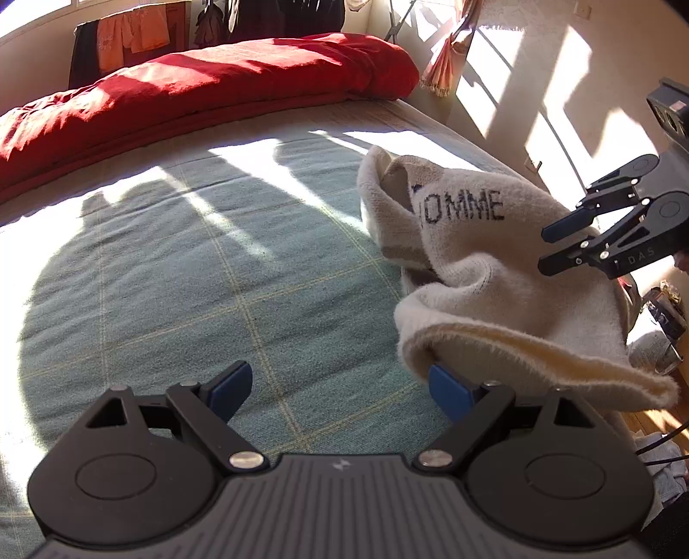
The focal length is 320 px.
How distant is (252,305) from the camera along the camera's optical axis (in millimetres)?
320

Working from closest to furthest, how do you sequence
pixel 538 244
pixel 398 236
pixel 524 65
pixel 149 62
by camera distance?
pixel 538 244
pixel 398 236
pixel 149 62
pixel 524 65

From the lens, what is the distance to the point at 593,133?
107.0cm

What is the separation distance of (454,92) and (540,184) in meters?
0.80

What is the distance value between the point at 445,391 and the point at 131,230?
44.1 centimetres

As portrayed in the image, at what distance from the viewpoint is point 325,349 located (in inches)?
11.78

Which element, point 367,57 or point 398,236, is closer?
point 398,236

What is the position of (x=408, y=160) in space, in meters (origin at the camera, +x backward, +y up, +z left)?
(-0.341, 0.147, -0.076)

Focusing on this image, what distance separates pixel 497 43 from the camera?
4.160ft

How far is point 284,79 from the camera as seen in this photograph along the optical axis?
2.163 feet

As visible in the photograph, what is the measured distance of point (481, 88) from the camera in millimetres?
1499

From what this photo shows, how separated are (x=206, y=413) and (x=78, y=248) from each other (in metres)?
0.43

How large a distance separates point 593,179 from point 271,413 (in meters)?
1.74

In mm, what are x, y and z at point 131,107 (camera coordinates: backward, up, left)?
(-491, 388, 448)

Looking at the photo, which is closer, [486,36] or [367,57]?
[367,57]

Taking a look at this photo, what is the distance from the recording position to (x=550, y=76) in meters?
1.12

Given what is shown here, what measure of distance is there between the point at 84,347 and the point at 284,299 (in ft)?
0.75

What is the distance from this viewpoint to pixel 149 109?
20.34 inches

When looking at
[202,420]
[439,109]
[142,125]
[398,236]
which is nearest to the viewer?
[202,420]

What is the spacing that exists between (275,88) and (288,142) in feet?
0.72

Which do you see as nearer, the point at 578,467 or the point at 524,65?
the point at 578,467

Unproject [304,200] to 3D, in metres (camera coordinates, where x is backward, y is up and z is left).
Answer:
(-0.458, 0.132, 0.055)

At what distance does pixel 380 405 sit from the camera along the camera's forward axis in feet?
0.87
